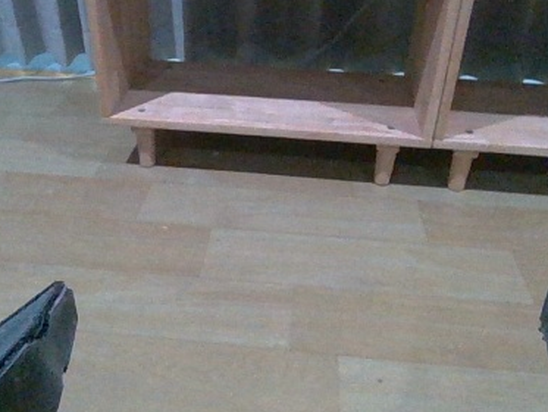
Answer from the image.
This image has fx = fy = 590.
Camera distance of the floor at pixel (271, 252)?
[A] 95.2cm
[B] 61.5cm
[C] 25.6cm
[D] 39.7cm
[A]
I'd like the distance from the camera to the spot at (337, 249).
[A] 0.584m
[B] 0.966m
[B]
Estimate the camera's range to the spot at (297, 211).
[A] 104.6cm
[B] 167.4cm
[A]
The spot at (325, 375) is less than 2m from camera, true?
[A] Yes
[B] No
[A]
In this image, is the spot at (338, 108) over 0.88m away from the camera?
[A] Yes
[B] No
[A]
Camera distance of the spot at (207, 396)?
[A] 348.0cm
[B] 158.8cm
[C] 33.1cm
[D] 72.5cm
[D]
